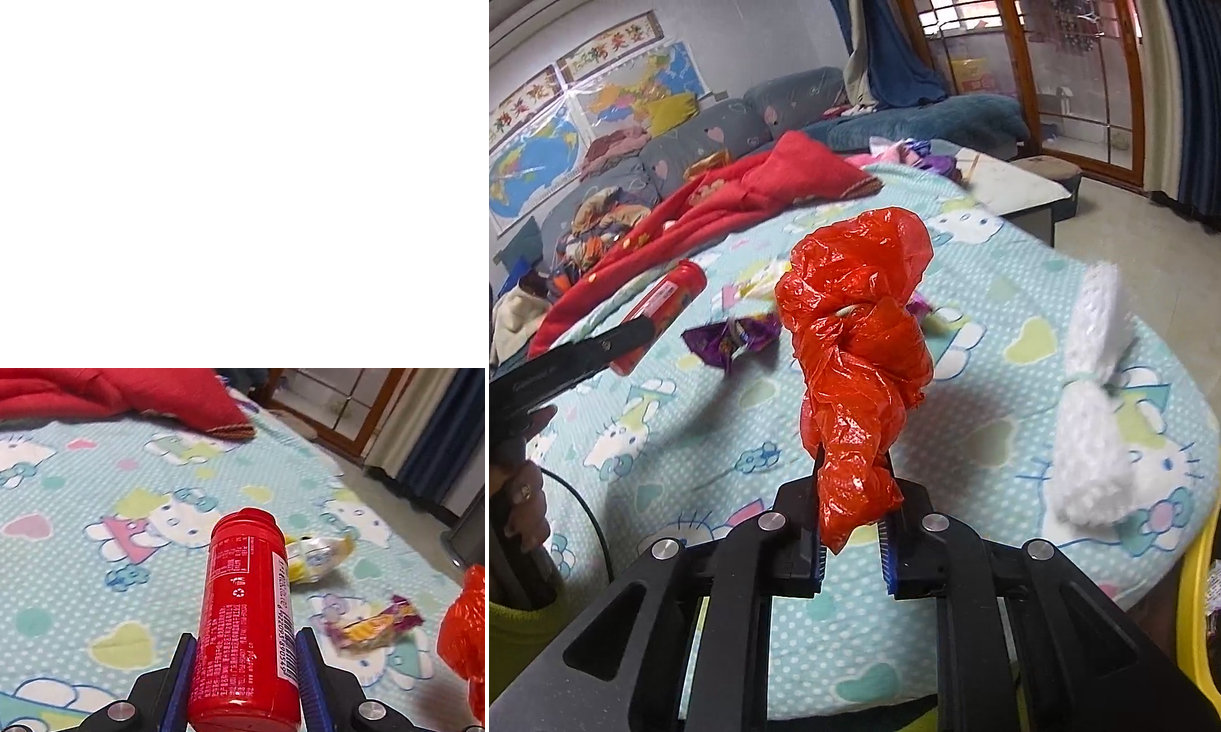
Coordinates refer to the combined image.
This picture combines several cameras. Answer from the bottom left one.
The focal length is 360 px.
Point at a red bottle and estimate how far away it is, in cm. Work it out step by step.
Location: (245, 631)
Edge pixels: (198, 627), (292, 627)
Size in the image = 292 - 198 = 94 px
True size: about 3.1 cm
Distance from the camera = focal length * true size / size in the image = 360 * 3.1 / 94 = 11.9 cm
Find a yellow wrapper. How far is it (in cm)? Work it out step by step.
Location: (319, 555)
Edge pixels: (320, 536), (325, 576)
Size in the image = sqrt((325 - 320)^2 + (576 - 536)^2) = 40 px
True size: about 3.1 cm
Distance from the camera = focal length * true size / size in the image = 360 * 3.1 / 40 = 27.9 cm
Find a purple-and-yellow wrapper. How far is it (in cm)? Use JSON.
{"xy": [374, 624], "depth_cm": 25.4}
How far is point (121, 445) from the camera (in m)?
0.347
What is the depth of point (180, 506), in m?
0.301
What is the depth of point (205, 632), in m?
0.115
